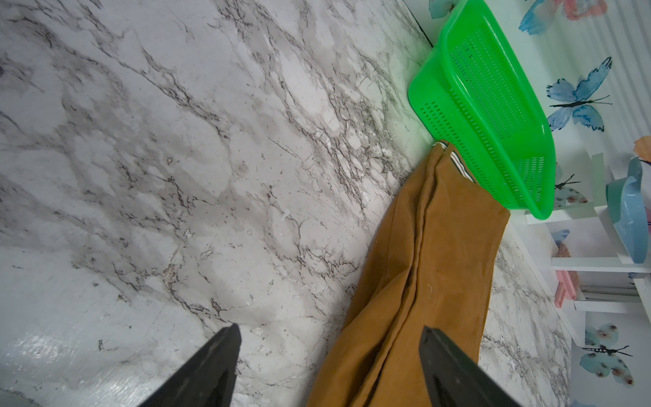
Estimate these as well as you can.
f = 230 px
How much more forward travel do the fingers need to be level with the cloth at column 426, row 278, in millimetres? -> Roughly 163mm ahead of the tips.
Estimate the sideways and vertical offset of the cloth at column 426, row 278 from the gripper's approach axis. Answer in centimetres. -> It's 12.7cm to the right and 12.3cm down in the gripper's frame.
